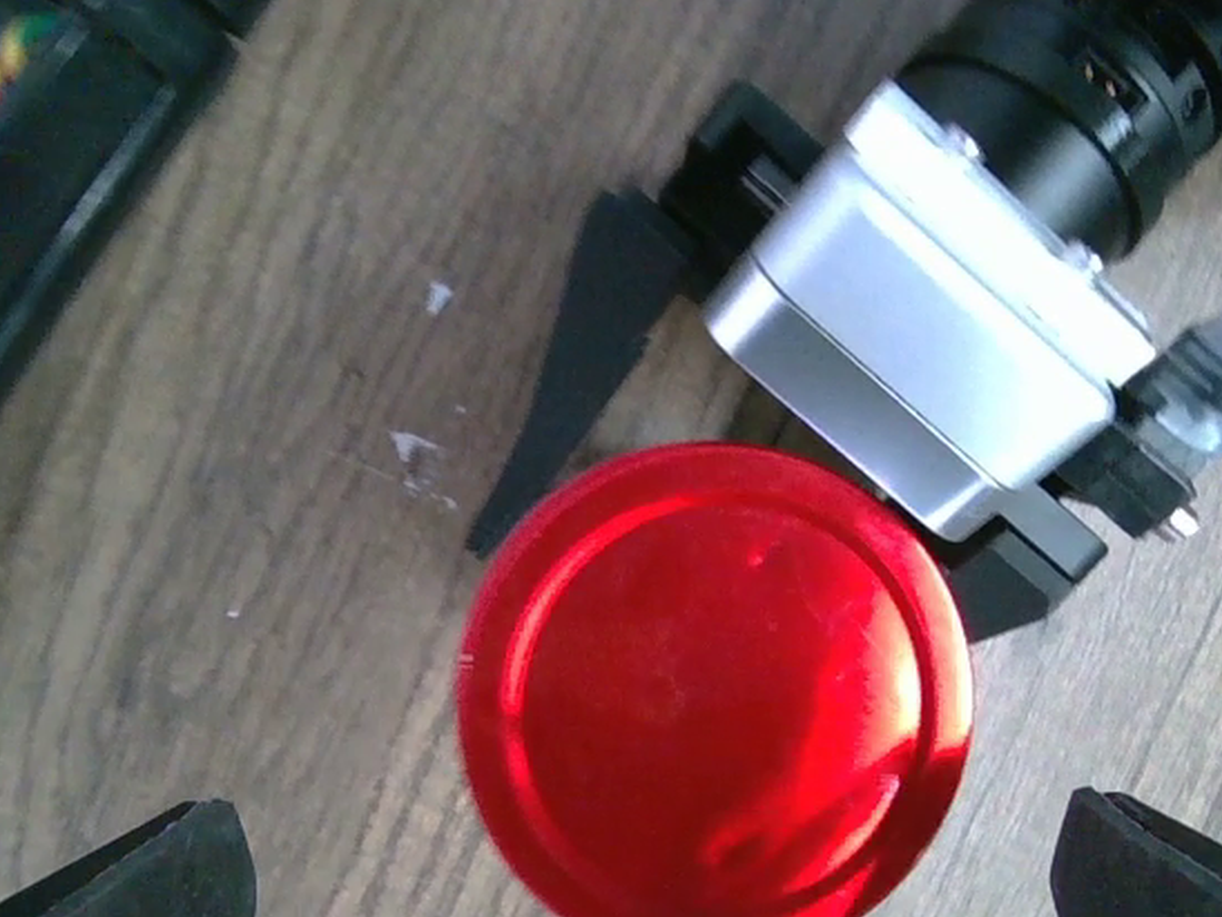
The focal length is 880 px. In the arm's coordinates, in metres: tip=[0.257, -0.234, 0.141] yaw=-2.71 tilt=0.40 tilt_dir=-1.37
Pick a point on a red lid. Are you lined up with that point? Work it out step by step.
Red lid: at (716, 681)
Spot straight below the gripper: (645, 813)
Offset right in the image ≈ 0.008 m
Offset up in the image ≈ 0.016 m
Image right, in the arm's axes = (cos(yaw), sin(yaw)) = (cos(-2.71), sin(-2.71)) = (-0.908, -0.418)
Image up, in the arm's axes = (-sin(yaw), cos(yaw)) = (0.418, -0.908)
Move = offset right × image right + offset up × image up = 0.008 × (-0.908, -0.418) + 0.016 × (0.418, -0.908) = (-0.001, -0.018) m
New position = tip + move = (0.257, -0.234) + (-0.001, -0.018) = (0.256, -0.252) m
Distance to move = √((-0.001)² + (-0.018)²) = 0.018 m
Lined up (within 0.02 m)? 0.018 < 0.02, so yes
